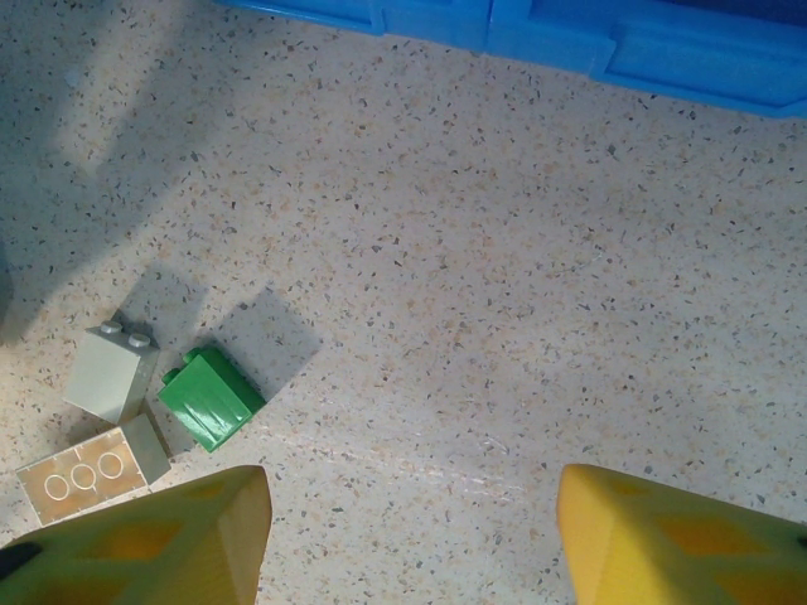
If the camera image were mistakenly flipped horizontally, would the loose green brick at (212,397) appear to the right or left of the gripper? Answer: Right
If the gripper slid straight sideways into the upright cream brick at (114,372), which side of the upright cream brick at (114,372), as the camera sees it, would not take the hit, left or right? Answer: Left
Hit the loose green brick at (212,397) sideways toward the farthest side edge of the frame. Which way is that, right or left? Answer: Right
To approach the flat cream brick at (90,469) from its side facing away from the gripper, should you come in from the right or left, in the camera's view? Answer: Left
Measuring distance in pixels from the image's bottom edge, which of the upright cream brick at (114,372) or the flat cream brick at (90,469) is closer? Answer: The flat cream brick
If the image were flipped top to bottom before planning, on which side, left or right, would the upright cream brick at (114,372) appear? Answer: Left
